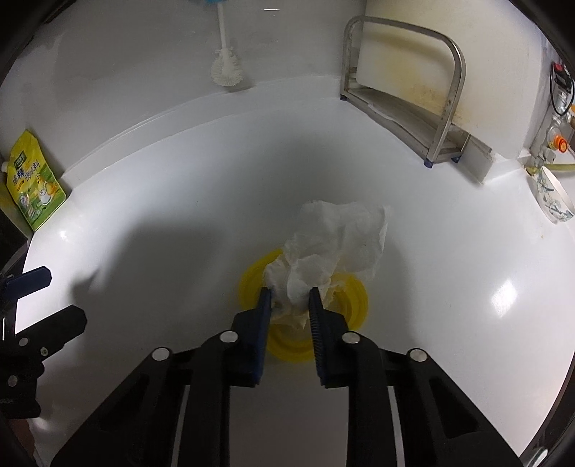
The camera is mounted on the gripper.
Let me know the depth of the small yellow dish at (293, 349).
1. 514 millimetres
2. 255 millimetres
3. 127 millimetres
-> 3.
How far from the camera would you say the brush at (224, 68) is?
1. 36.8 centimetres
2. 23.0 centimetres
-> 2.
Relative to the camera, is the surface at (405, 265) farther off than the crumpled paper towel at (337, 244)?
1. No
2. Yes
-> 2.
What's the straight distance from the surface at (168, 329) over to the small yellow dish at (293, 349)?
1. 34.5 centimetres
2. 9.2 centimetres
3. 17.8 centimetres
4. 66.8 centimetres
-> 2.
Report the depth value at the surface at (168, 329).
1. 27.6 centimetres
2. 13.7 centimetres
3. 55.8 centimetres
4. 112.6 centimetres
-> 2.
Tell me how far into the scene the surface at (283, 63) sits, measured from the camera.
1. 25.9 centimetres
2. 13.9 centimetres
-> 1.
